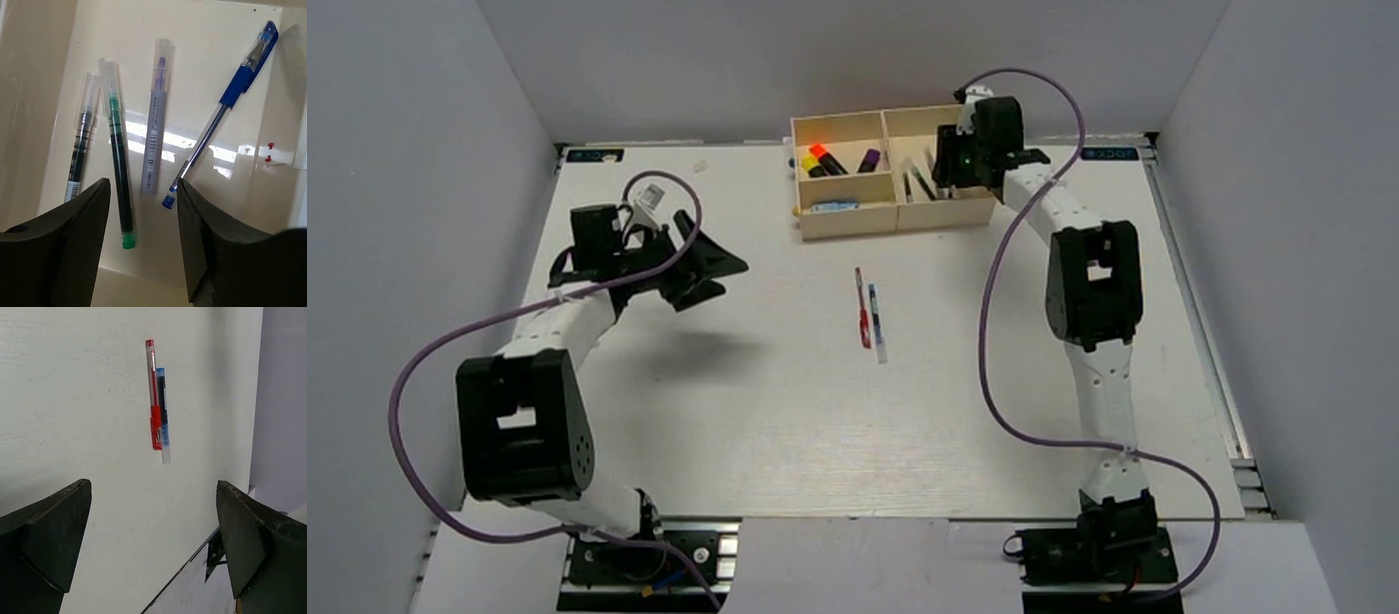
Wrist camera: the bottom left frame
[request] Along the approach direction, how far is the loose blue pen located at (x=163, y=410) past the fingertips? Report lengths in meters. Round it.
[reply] It's 0.21 m.
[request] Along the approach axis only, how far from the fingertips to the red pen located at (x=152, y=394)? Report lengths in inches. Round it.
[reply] 8 in.
